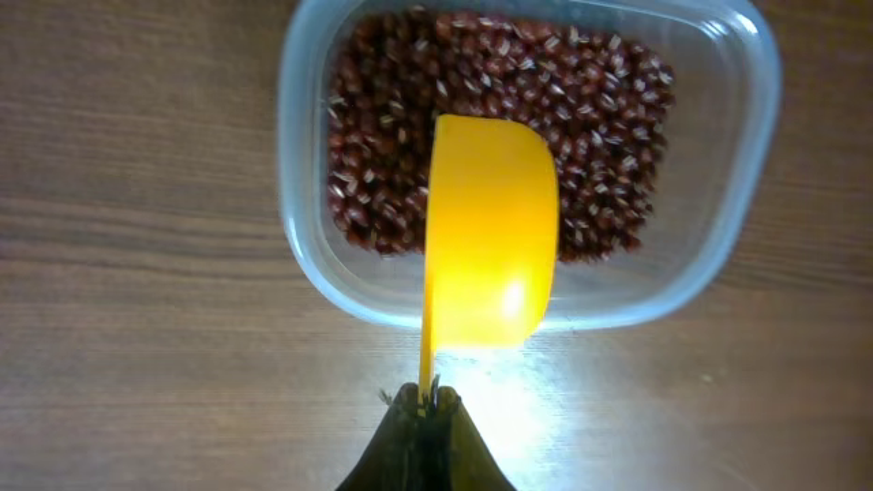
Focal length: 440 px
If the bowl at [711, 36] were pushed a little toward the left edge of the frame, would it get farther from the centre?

no

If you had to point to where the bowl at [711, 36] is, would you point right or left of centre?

right

